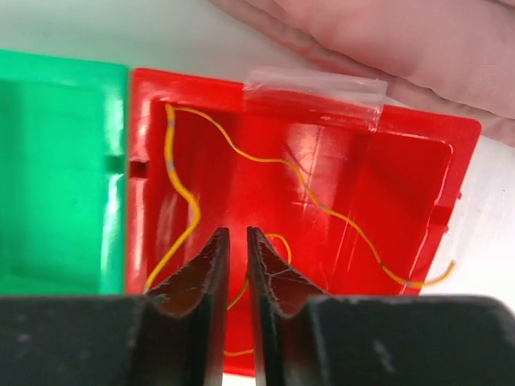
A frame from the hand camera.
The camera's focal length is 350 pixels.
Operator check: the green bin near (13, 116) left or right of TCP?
left
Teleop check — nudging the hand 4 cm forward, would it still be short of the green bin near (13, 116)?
yes
